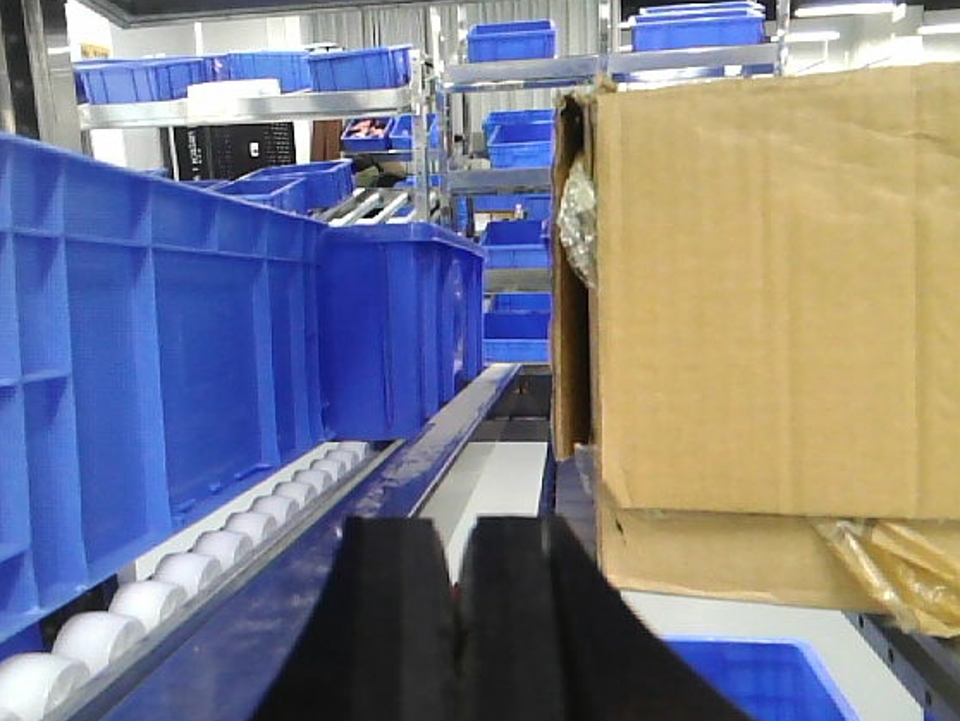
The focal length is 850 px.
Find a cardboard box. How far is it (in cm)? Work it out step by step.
Pixel: (792, 339)
Edges: (778, 80), (778, 601)
Size in pixels = 601 − 80 = 521 px
Real size ≈ 19.4 cm
Distance = focal length × real size / size in pixels = 850 × 19.4 / 521 = 31.7 cm
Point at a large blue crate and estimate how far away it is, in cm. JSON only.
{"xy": [776, 680], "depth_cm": 102.4}
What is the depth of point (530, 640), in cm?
8.6
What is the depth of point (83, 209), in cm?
33.3
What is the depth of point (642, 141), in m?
0.325
